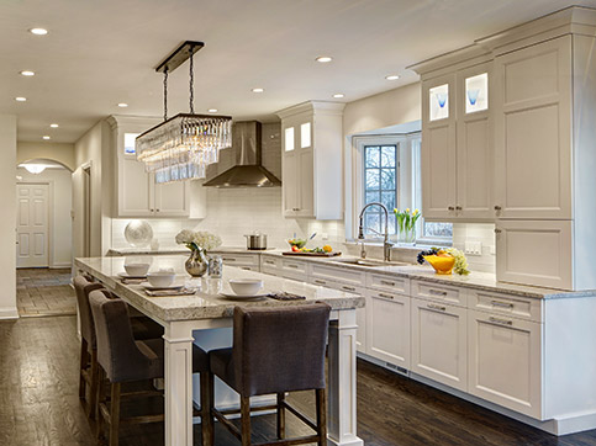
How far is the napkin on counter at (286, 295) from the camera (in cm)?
317.4
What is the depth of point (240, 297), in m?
3.113
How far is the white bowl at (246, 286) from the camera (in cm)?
307.6
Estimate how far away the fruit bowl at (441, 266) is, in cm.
452.0
